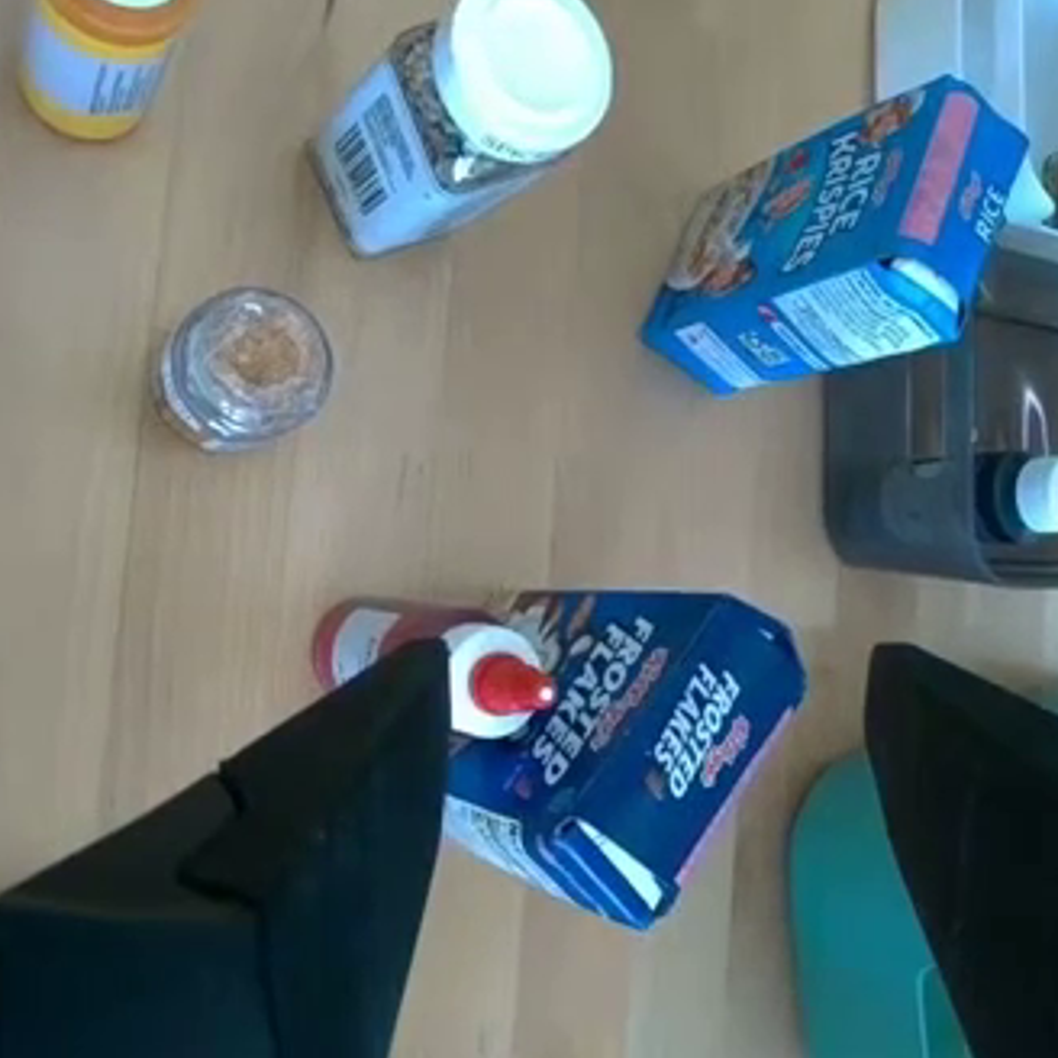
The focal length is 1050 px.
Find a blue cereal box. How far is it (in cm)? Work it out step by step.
Position in the image: (627, 746)
Edge pixels: (539, 884), (686, 590)
Size in pixels = √((686 − 539)² + (884 − 590)²) = 329 px
Real size ≈ 8.2 cm
Depth = focal length × real size ÷ size in pixels = 1050 × 8.2 ÷ 329 = 26.2 cm
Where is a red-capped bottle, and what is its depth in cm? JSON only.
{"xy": [498, 682], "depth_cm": 25.3}
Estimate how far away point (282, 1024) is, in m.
0.062
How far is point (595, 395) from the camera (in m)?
0.389
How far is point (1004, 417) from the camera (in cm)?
50.8
